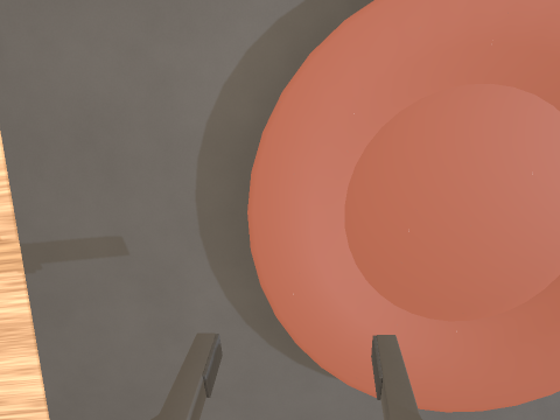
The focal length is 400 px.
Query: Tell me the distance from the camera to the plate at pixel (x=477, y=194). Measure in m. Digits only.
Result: 0.216
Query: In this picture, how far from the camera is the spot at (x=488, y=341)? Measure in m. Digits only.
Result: 0.238
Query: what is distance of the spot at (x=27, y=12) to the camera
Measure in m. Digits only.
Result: 0.213
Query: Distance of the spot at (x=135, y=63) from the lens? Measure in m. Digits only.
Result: 0.216
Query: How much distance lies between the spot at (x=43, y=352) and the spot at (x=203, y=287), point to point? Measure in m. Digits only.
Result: 0.117
